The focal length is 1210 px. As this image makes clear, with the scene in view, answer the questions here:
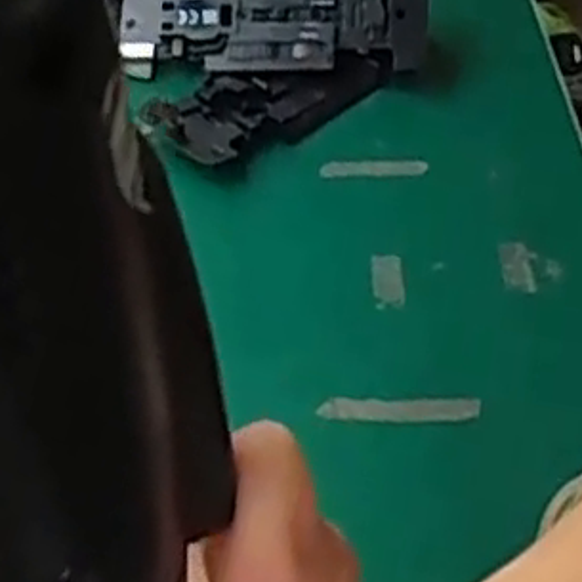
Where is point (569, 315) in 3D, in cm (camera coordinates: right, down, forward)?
(9.1, 0.8, 40.0)

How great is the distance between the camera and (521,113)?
47.8 cm

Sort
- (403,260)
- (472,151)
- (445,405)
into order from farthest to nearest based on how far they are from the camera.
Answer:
(472,151), (403,260), (445,405)

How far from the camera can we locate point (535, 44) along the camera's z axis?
51.3cm

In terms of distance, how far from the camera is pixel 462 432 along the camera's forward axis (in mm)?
376

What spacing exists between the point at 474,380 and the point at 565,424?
0.03m

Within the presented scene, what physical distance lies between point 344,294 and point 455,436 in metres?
0.06

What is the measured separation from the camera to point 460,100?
47.9 centimetres

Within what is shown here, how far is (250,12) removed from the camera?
489mm

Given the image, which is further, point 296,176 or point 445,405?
point 296,176

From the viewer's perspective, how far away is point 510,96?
19.05 inches

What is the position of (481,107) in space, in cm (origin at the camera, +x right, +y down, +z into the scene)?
(7.6, -7.2, 47.7)

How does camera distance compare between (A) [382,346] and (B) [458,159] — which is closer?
(A) [382,346]

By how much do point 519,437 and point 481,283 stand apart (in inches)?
2.34

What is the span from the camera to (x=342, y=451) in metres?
0.38

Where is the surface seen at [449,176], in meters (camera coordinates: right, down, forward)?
(0.059, -0.043, 0.452)

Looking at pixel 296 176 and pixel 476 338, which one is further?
pixel 296 176

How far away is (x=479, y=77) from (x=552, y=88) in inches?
1.16

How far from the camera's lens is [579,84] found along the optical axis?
0.74 m

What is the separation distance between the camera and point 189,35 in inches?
19.31

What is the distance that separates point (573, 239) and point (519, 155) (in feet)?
0.16

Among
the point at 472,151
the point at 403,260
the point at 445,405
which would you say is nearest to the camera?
the point at 445,405
